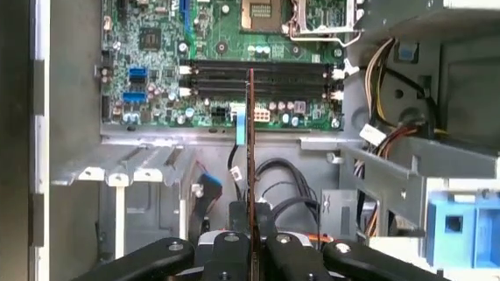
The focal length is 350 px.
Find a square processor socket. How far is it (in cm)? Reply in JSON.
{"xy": [261, 6], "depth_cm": 34.5}
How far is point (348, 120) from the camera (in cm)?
36.5
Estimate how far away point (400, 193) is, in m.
0.24
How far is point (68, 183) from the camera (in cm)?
21.0
